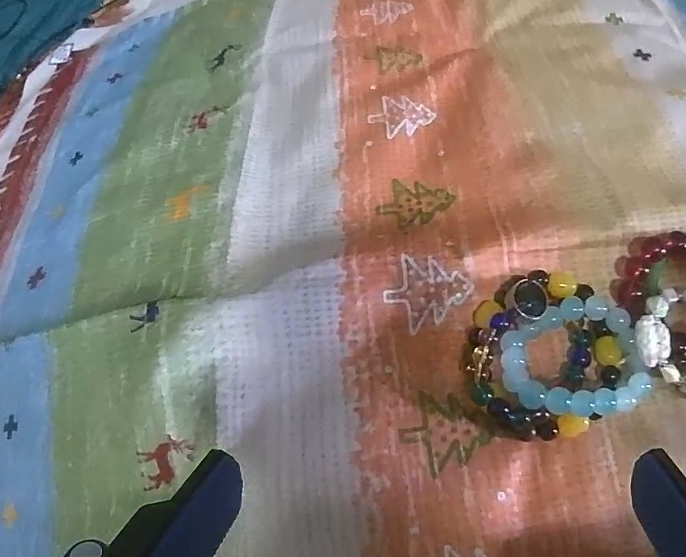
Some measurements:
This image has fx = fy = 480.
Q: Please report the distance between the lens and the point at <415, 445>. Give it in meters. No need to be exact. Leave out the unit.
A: 0.19
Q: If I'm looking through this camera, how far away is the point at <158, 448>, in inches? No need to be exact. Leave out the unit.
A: 8
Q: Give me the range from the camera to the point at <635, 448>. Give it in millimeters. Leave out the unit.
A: 171
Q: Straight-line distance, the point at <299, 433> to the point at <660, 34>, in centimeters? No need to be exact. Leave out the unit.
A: 40
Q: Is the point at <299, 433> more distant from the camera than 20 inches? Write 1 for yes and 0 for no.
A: 0
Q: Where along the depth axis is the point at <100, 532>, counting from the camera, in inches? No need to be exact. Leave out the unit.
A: 8
